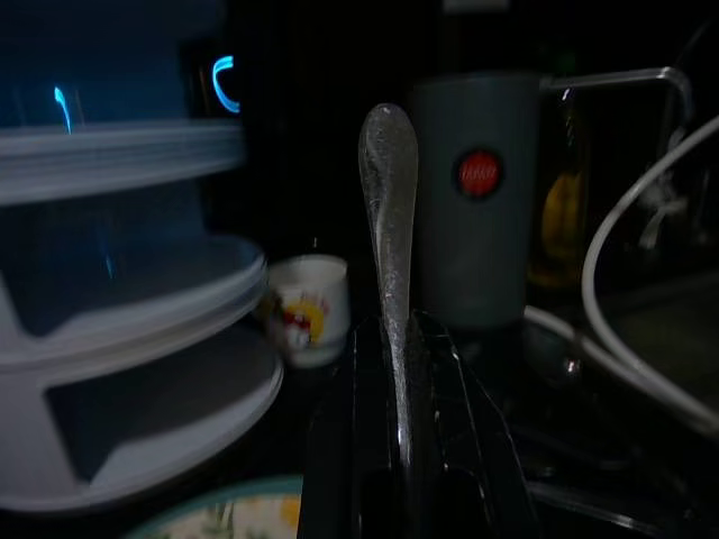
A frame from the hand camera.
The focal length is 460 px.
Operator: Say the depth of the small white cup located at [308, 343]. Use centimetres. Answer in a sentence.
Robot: The estimated depth of the small white cup located at [308, 343] from the camera is 39.0 centimetres.
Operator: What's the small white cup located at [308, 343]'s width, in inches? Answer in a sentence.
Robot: To grasp the small white cup located at [308, 343], the gripper must open about 2.4 inches.
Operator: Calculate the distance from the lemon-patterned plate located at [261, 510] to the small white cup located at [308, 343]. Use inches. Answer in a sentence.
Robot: The distance separating the lemon-patterned plate located at [261, 510] and the small white cup located at [308, 343] is roughly 7.0 inches.
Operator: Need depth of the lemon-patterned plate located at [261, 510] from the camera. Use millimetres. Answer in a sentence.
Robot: The estimated depth of the lemon-patterned plate located at [261, 510] from the camera is 221 millimetres.
